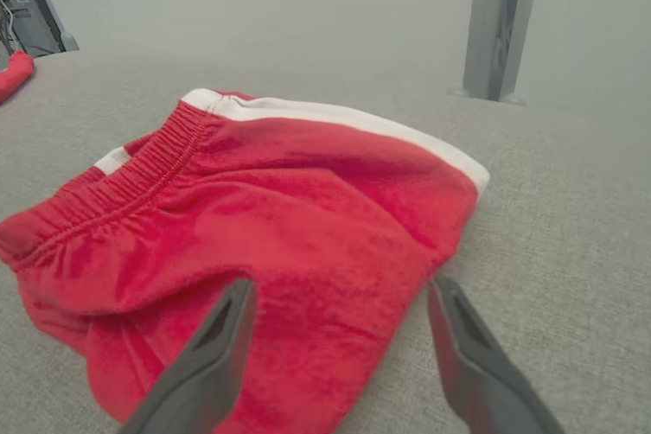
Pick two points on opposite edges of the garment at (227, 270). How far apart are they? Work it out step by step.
Actual size: about 15.1 cm
Opposite edges: (101, 404), (373, 116)
Size in the image = sqrt((373 - 101)^2 + (404 - 116)^2) = 396 px
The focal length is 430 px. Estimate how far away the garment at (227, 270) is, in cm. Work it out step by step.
Depth = focal length * actual size / size in the image = 430 * 15.1 / 396 = 16.4 cm
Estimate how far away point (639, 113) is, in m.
0.525
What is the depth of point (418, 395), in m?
0.149
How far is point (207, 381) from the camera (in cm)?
7.6
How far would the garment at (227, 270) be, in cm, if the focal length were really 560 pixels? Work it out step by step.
Depth = focal length * actual size / size in the image = 560 * 15.1 / 396 = 21.4 cm
